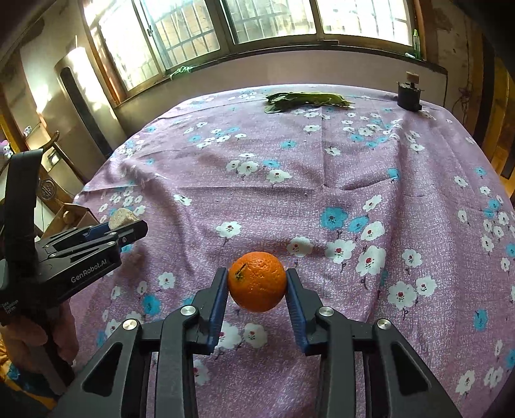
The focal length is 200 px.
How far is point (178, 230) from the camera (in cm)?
20.3
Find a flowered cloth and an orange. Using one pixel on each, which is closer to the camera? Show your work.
Flowered cloth: pixel (392, 216), depth ≈ 13.0 cm
Orange: pixel (256, 282), depth ≈ 10.4 cm
Compare the depths: 10.4 < 13.0
Answer: orange
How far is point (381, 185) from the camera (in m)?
0.15
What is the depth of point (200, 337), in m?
0.07
